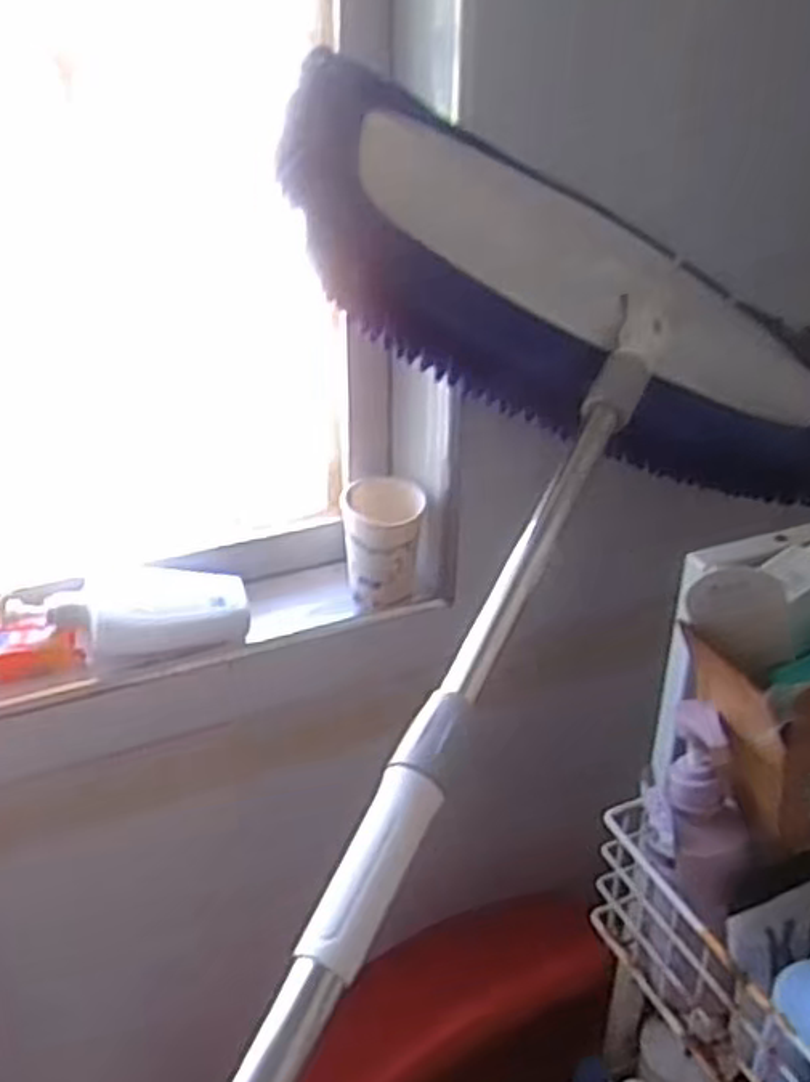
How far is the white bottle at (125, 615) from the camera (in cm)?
78.5
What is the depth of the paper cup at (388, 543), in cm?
83.6
